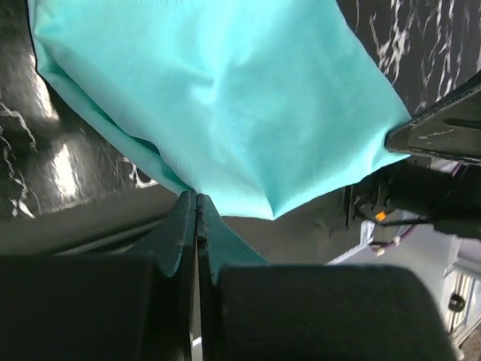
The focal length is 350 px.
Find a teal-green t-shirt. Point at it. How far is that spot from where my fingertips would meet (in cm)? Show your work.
Where the fingertips would meet: pixel (197, 204), depth ≈ 14.9 cm
Teal-green t-shirt: pixel (209, 95), depth ≈ 24.2 cm
Forward = object depth - fingertip depth = 24.2 - 14.9 = 9.3 cm
Right of the fingertips ≈ 0.7 cm
Down from the fingertips ≈ -6.5 cm
Distance = sqrt(forward^2 + right^2 + down^2) = sqrt(9.3^2 + 0.7^2 + (-6.5)^2) = 11.4 cm
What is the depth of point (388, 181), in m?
0.441
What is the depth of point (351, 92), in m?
0.243
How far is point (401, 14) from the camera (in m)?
0.405
